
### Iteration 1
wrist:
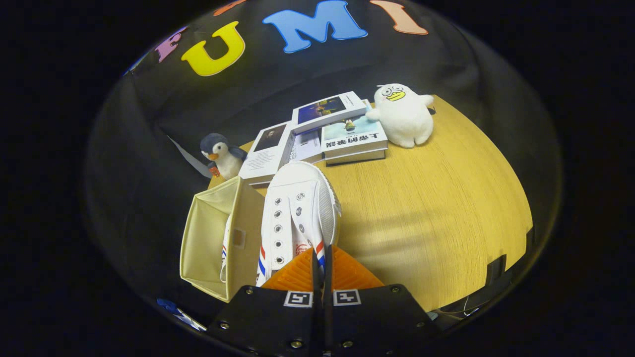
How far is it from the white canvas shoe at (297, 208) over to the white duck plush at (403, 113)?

About 36.4 cm

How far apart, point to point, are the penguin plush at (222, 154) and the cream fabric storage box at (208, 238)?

About 32.5 cm

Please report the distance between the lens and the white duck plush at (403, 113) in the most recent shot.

About 33.2 cm

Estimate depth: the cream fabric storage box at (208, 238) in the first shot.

About 34.0 cm


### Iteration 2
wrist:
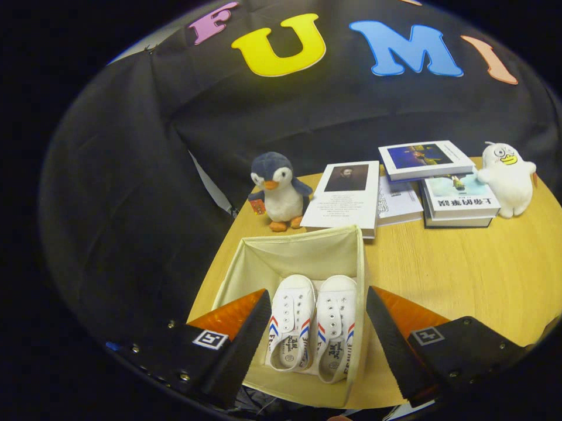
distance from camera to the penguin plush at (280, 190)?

About 49.3 cm

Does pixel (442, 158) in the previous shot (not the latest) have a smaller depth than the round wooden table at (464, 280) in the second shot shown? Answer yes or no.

No

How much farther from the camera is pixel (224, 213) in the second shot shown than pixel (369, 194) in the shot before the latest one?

82.3 cm

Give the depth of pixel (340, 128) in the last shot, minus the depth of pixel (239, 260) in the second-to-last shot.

44.7 cm

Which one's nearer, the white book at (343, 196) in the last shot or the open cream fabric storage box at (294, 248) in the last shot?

The open cream fabric storage box

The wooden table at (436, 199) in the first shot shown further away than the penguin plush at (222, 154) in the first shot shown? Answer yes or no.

No

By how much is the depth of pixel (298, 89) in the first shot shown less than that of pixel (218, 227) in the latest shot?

47.9 cm

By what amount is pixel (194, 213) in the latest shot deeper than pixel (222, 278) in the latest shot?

About 45.0 cm

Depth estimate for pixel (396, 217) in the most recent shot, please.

About 38.6 cm

